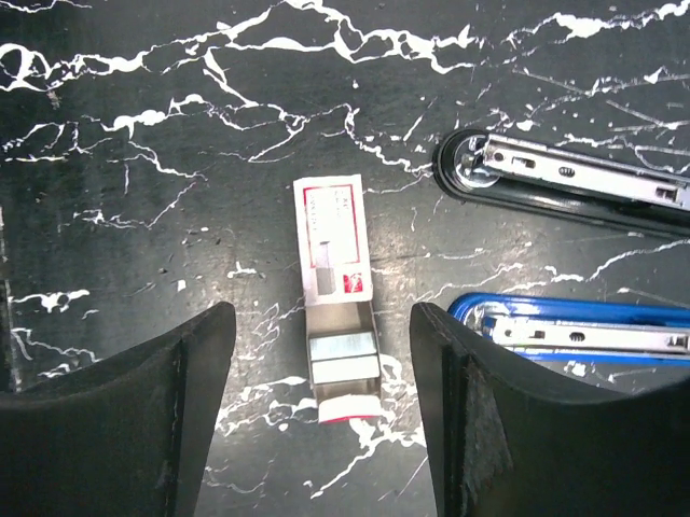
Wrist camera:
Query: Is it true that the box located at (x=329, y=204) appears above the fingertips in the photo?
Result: yes
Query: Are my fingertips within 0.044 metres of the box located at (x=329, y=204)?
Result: no
